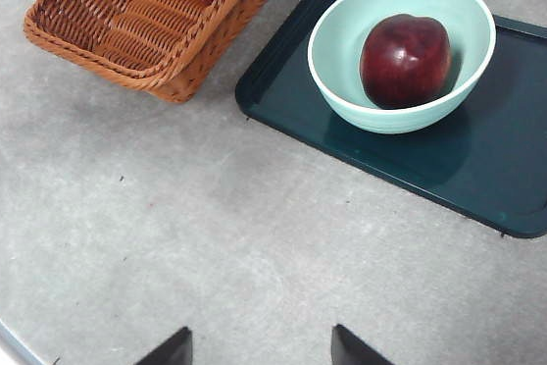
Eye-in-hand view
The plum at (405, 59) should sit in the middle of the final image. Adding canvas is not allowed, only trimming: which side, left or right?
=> left
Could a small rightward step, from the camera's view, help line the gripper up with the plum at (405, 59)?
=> yes
